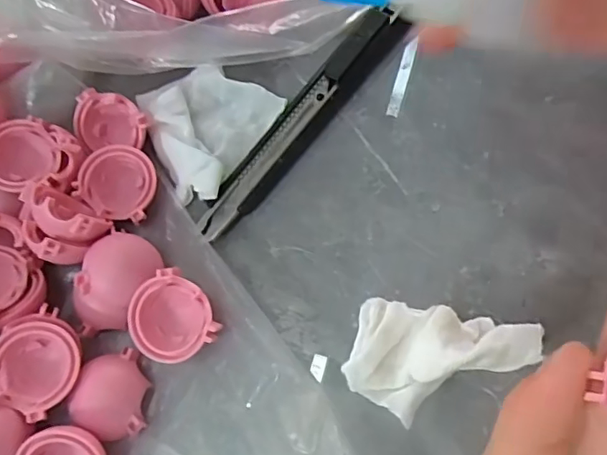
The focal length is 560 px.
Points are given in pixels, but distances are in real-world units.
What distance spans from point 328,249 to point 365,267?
0.051 ft

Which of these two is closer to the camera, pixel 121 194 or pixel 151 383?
pixel 151 383

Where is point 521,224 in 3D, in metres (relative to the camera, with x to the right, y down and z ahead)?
(0.079, -0.001, 0.201)

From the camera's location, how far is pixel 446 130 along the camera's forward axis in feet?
0.721

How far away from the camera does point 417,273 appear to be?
0.201m

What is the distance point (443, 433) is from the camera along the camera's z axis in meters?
0.181

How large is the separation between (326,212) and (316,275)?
1.02 inches

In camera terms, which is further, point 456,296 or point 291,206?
point 291,206

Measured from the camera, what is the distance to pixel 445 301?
0.643 ft

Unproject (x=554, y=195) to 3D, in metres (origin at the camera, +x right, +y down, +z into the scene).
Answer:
(0.091, -0.012, 0.202)

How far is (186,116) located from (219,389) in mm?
109

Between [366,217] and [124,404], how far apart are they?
0.109 m

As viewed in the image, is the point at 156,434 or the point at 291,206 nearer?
the point at 156,434

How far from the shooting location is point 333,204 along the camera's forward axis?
0.217 m

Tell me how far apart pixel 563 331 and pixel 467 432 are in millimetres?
46

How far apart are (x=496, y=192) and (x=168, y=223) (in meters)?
0.126

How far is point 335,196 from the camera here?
8.57 inches

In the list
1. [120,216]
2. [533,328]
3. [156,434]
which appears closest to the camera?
[533,328]

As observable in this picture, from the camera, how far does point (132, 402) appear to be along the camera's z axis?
0.636 feet

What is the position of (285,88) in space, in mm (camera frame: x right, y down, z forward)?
(-7, -59, 238)

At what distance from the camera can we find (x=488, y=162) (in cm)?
21.1

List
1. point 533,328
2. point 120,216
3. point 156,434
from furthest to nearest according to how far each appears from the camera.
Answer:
point 120,216 → point 156,434 → point 533,328

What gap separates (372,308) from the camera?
0.193 meters
